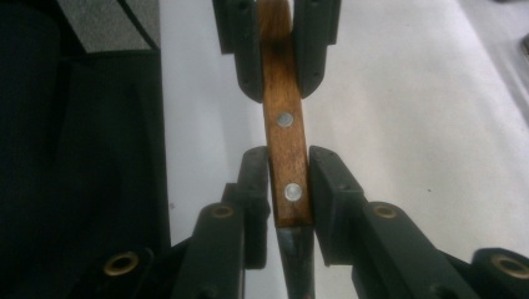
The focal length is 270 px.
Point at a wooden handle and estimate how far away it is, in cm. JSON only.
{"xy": [281, 102], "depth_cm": 8.6}
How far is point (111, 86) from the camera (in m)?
0.236
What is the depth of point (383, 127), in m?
0.165
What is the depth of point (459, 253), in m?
0.142
